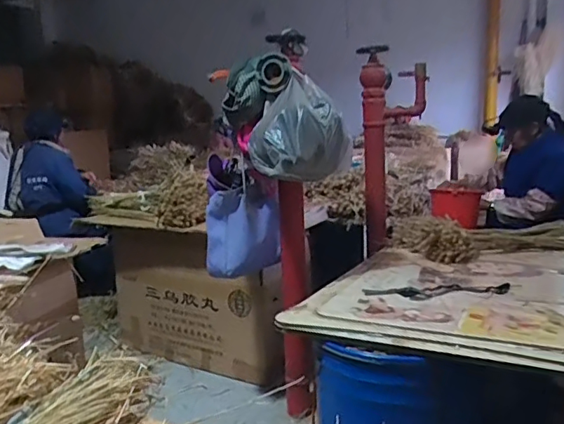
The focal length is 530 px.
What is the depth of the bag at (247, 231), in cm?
163.1
